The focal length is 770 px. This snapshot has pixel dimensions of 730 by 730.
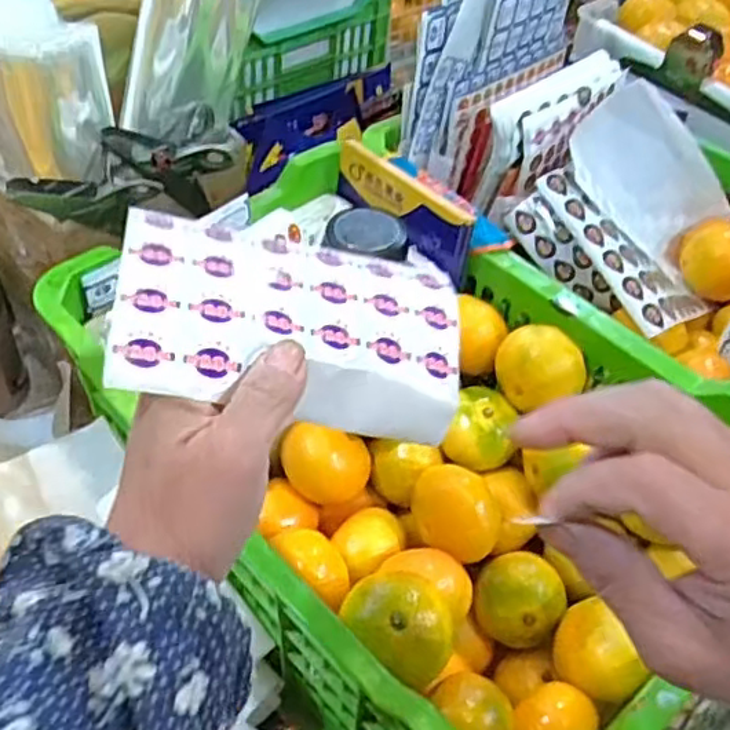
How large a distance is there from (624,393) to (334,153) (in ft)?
1.559

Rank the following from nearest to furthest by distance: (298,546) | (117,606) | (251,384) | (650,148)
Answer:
(117,606), (251,384), (298,546), (650,148)

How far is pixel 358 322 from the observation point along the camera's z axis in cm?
33.0

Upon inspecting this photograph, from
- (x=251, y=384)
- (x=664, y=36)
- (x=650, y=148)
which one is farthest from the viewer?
(x=664, y=36)

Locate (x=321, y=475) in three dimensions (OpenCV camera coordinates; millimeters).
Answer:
(-32, 81, 567)

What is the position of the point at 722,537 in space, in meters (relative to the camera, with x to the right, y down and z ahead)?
(0.101, 0.049, 0.220)

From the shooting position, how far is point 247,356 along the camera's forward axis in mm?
295

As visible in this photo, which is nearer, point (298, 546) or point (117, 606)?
point (117, 606)

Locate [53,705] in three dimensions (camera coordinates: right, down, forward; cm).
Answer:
(-8.8, 9.6, 21.8)

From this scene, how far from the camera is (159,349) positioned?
284mm

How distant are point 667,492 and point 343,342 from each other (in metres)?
0.144

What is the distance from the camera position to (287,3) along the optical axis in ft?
2.862

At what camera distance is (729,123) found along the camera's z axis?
2.719ft

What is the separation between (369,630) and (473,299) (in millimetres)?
287

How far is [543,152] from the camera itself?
2.331ft

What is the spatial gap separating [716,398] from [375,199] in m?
0.320

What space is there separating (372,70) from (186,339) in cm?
84.3

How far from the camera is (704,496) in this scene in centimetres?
22.7

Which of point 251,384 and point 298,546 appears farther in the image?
point 298,546

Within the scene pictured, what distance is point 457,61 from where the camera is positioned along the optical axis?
2.282 ft

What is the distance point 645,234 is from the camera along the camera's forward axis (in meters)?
0.806

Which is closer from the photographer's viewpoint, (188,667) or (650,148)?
(188,667)

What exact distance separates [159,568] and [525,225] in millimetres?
537
